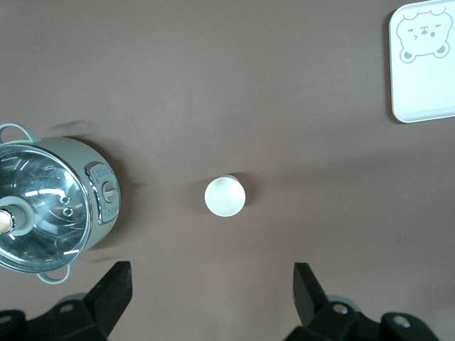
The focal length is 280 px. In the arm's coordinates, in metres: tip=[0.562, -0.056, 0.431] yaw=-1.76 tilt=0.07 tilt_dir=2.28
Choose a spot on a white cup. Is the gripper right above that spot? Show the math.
White cup: at (225, 193)
Spot straight below the gripper: (233, 177)
Gap right in the picture ≈ -0.017 m
Gap up in the picture ≈ -0.030 m
Picture right, in the arm's axes = (cos(yaw), sin(yaw)) = (cos(-1.76), sin(-1.76)) = (-0.188, -0.982)
Picture up, in the arm's axes = (-sin(yaw), cos(yaw)) = (0.982, -0.188)
Move = gap right * picture right + gap up * picture up = -0.017 * (-0.188, -0.982) + (-0.030) * (0.982, -0.188) = (-0.026, 0.022) m
Goal = tip + move = (0.562, -0.056) + (-0.026, 0.022) = (0.536, -0.034) m
Distance to move = sqrt((-0.026)^2 + 0.022^2) = 0.034 m
Lined up (within 0.02 m)? 0.034 >= 0.02, so no
